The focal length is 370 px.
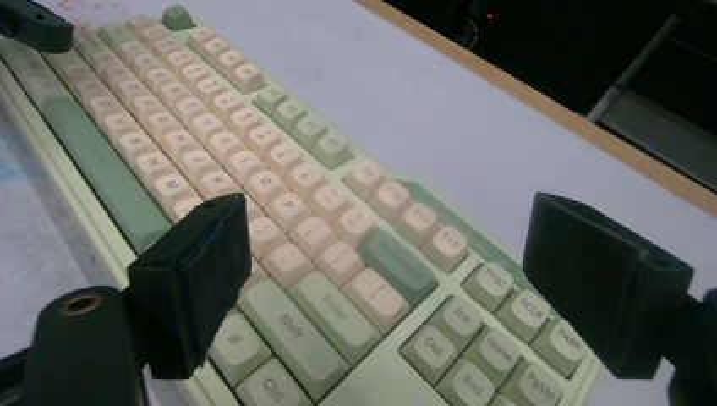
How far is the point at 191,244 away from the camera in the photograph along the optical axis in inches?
2.85

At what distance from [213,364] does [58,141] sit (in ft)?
0.496

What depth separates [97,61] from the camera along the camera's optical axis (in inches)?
8.98

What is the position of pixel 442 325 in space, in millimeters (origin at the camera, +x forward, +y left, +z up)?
(153, -36, -51)

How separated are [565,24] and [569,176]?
154.3 cm

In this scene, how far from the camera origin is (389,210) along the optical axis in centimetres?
18.8

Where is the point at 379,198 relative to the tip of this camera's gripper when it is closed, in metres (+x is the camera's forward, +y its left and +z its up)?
(0.078, -0.003, 0.011)

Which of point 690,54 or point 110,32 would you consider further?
point 690,54

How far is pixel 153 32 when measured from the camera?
0.257 meters

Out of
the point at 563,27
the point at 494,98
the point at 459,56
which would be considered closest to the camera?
the point at 494,98

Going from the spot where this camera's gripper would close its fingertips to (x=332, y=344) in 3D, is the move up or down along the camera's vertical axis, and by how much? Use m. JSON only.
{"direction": "down", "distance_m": 0.047}

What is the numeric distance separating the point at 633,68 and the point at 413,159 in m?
1.443

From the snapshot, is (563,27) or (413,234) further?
(563,27)

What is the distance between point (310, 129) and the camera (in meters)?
0.215

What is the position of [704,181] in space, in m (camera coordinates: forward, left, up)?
(1.314, -1.253, 0.080)

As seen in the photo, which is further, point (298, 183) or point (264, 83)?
point (264, 83)

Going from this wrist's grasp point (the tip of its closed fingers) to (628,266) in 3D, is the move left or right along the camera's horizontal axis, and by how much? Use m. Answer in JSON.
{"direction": "right", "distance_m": 0.043}

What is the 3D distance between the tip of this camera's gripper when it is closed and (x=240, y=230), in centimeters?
4.3

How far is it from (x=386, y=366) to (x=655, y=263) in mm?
104

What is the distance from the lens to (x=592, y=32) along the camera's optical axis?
1.418m

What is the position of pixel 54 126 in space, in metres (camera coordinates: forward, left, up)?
(0.192, 0.160, 0.041)

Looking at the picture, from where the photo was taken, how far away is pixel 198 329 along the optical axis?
0.231 feet

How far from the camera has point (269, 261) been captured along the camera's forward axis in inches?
6.31

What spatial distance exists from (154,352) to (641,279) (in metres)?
0.091

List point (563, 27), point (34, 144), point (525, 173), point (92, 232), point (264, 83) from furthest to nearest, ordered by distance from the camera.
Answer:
1. point (563, 27)
2. point (525, 173)
3. point (264, 83)
4. point (34, 144)
5. point (92, 232)

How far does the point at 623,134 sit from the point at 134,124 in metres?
1.666

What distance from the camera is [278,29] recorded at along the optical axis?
0.381 meters
